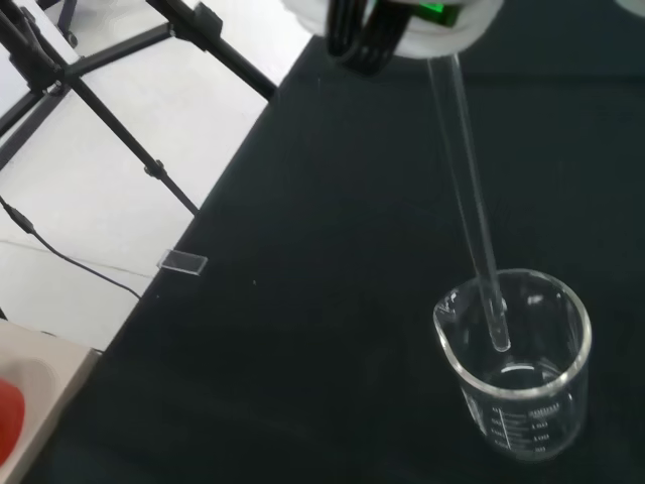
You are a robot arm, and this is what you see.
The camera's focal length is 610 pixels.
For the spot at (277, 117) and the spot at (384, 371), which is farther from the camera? The spot at (277, 117) is the farther one.
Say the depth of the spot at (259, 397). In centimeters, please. Maybe 42.9 cm.
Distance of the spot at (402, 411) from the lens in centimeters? Its depth is about 39.0 cm.
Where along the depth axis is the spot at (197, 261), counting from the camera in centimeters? 52.9 cm from the camera.
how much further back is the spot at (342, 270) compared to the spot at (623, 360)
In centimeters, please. About 10.7 cm further away.
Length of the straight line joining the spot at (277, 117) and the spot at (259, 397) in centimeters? Straight line: 29.9 cm.
